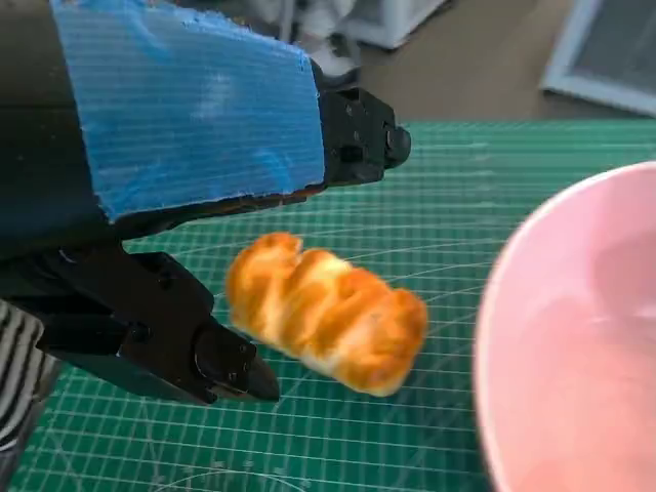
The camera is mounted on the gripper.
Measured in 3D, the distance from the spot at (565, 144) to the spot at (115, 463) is 372 millimeters.
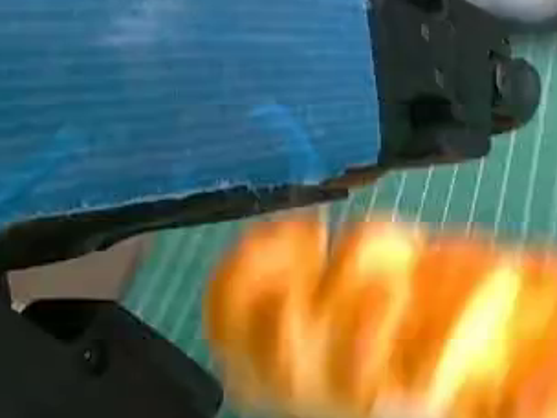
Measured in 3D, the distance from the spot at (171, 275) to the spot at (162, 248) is 17 millimeters.
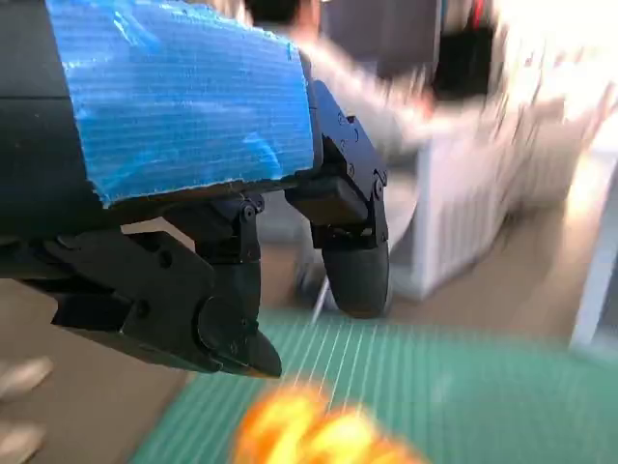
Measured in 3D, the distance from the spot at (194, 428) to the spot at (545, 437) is 215 millimeters.
